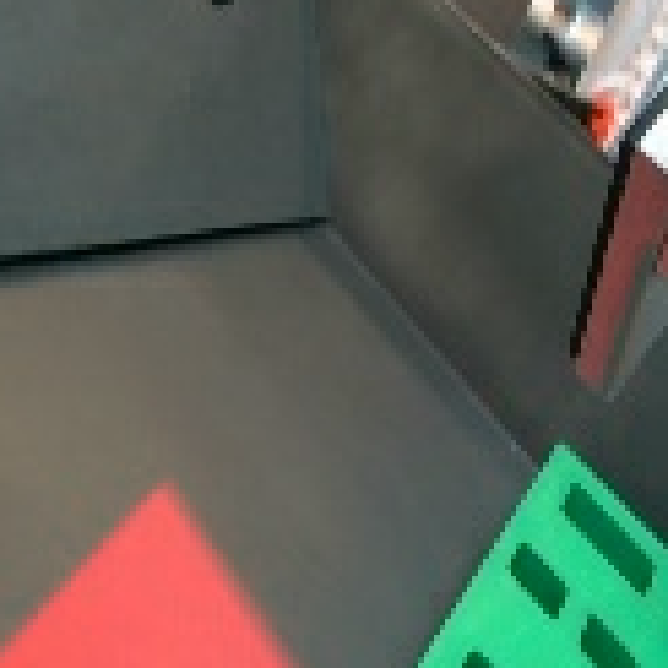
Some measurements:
Query: How far away from the viewer does the spot at pixel column 659, row 241 sit?
Result: about 10.7 cm
Query: how much further back is the spot at pixel column 361, row 415 compared to the spot at pixel column 133, row 621
Result: about 30.5 cm
Query: Can you tell how far the spot at pixel column 410, row 334 is from the camera?
Result: about 59.3 cm
